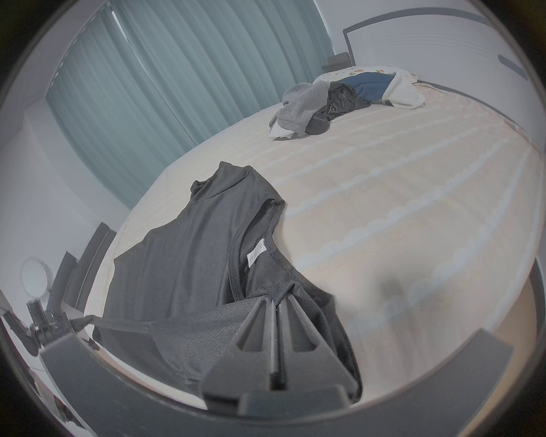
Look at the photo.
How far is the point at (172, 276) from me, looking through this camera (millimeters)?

about 207 mm

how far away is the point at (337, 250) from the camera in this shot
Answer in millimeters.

about 142 mm

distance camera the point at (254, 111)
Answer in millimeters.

about 1274 mm

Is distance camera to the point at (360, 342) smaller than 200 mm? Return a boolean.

true

